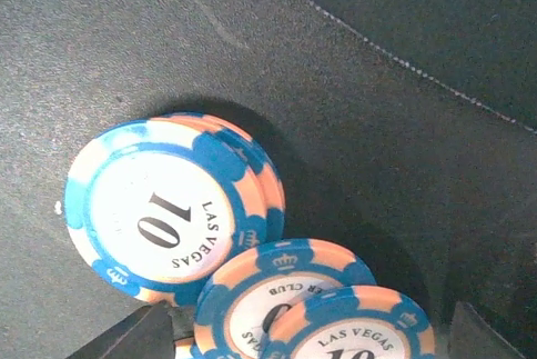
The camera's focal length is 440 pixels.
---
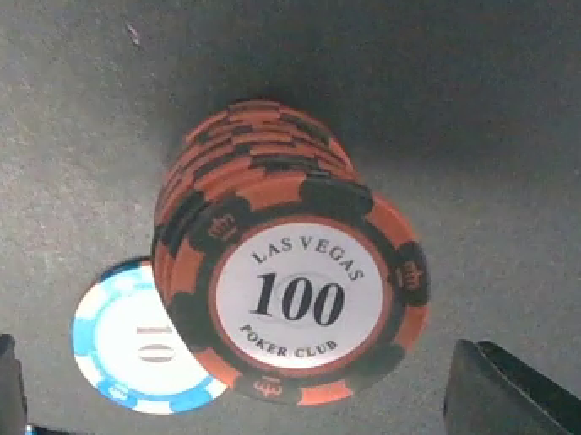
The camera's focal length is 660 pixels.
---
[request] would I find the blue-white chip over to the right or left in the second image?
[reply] Left.
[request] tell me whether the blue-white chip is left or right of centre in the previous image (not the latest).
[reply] Left.
